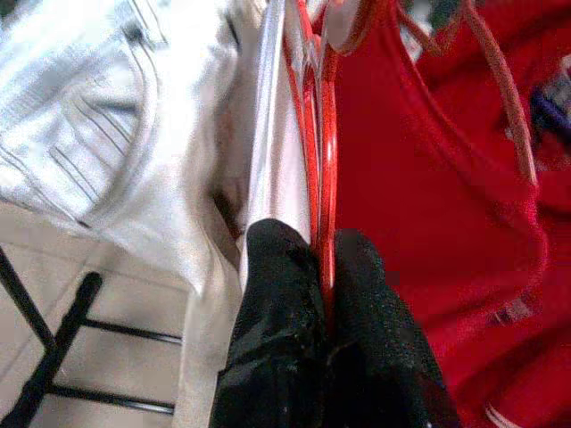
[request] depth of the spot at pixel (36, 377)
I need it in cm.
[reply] 66 centimeters
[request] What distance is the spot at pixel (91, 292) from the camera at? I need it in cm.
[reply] 81 centimeters
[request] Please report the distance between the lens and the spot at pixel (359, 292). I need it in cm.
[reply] 7 centimeters
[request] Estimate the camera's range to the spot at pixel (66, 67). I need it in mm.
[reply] 175 millimeters
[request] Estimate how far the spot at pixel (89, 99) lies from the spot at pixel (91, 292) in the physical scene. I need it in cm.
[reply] 76 centimeters
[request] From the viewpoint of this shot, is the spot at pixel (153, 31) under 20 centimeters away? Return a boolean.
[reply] true
